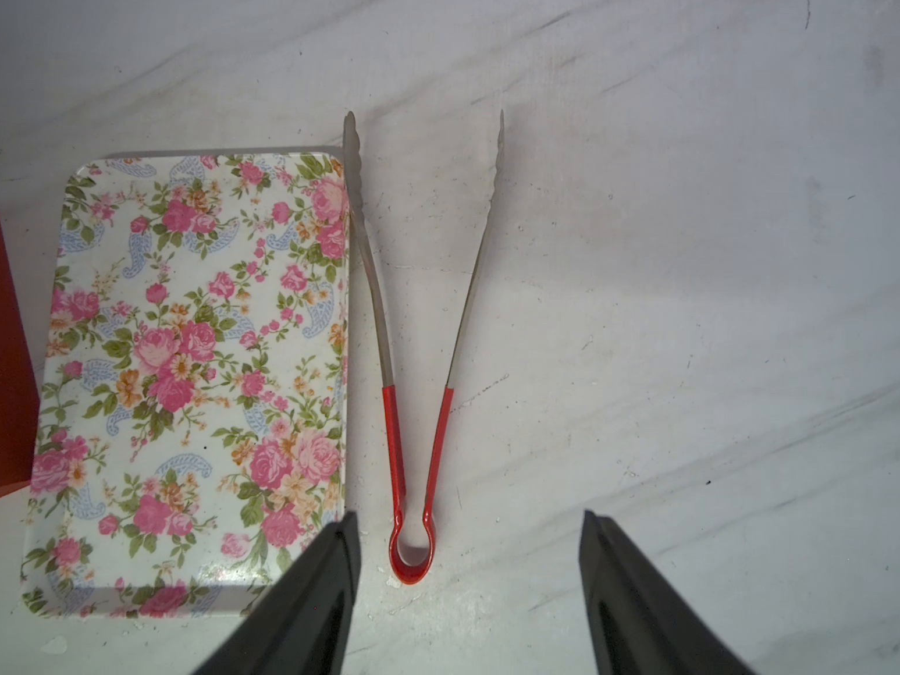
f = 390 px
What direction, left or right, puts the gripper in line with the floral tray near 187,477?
Left, no doubt.
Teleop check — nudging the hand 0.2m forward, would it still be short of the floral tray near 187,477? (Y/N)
N
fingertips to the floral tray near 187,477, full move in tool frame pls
It's 0.199m to the left, 0.130m down and 0.137m forward in the gripper's frame.
